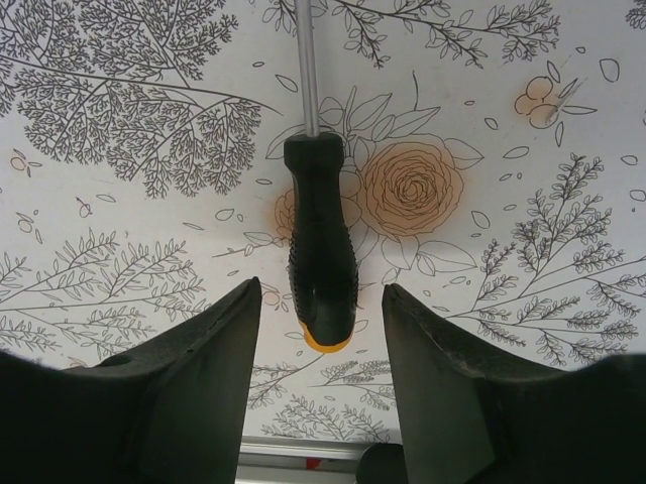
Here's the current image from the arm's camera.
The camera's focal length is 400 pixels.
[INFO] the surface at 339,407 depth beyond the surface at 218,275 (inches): 1.3
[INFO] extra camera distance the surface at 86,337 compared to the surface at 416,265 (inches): 1.2
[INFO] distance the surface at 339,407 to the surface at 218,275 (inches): 3.8
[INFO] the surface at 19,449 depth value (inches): 1.5
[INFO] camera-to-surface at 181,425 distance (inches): 2.8
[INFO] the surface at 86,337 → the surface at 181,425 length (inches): 6.3
